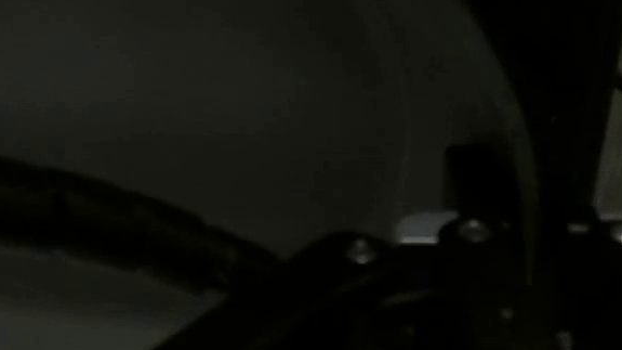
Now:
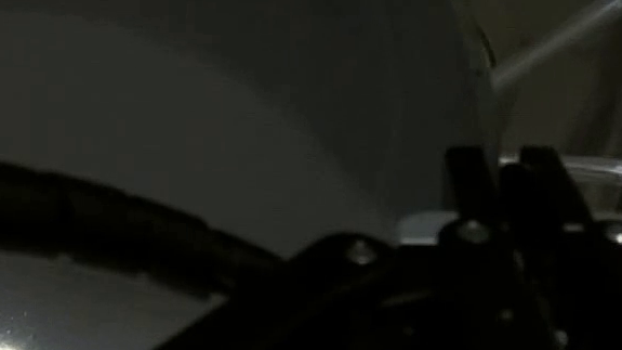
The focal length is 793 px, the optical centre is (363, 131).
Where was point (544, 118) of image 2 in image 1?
out of view
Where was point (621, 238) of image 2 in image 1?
on the gripper
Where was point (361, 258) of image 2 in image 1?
on the gripper
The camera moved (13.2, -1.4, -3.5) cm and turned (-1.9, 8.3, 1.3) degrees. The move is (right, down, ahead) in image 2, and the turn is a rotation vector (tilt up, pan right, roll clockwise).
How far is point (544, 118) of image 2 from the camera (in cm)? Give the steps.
In image 1: out of view, so can't triangulate
Estimated depth ≈ 30.1 cm
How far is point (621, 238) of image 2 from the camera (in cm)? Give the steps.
In image 1: it moves with the camera, so can't triangulate
Estimated depth ≈ 12.6 cm
